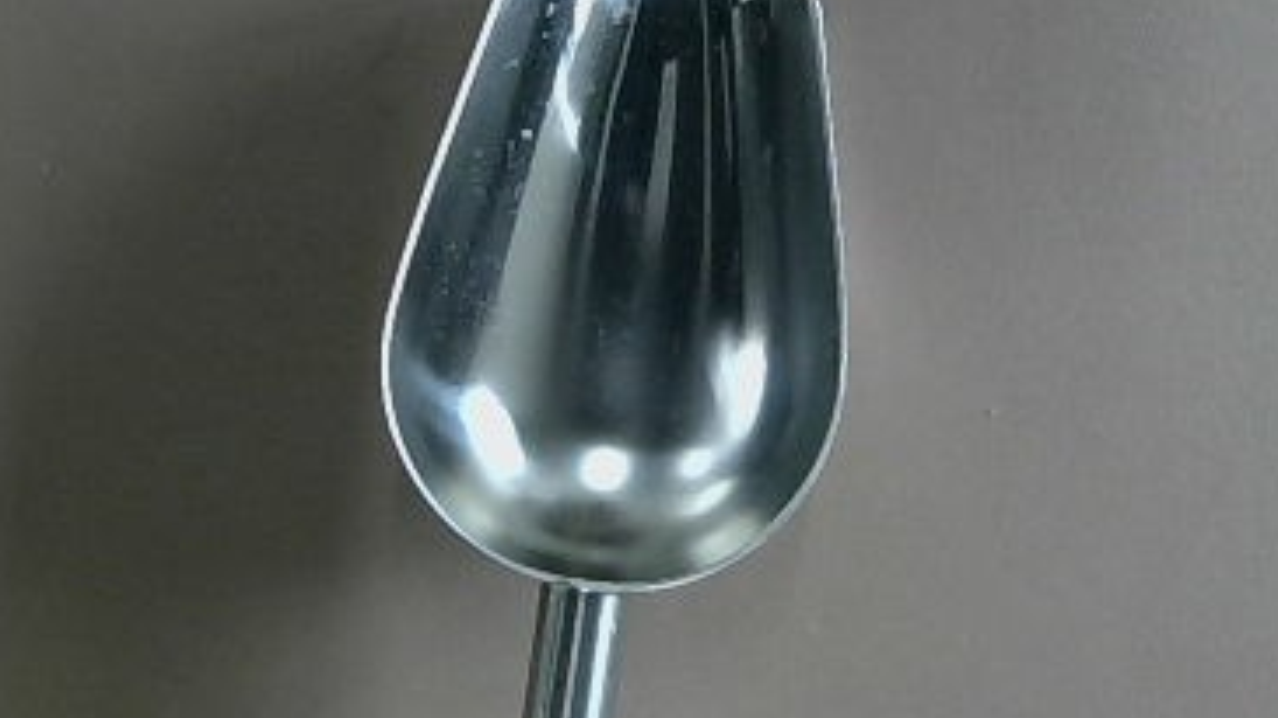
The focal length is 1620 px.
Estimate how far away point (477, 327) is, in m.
0.35
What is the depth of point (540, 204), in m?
0.35
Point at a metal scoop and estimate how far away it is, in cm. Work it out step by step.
Location: (614, 323)
Opposite edges: (421, 492), (803, 492)
Size in the image = 803 - 421 = 382 px
Actual size ~ 8.1 cm
Depth = focal length * actual size / size in the image = 1620 * 8.1 / 382 = 34.4 cm
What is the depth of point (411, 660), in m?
0.39
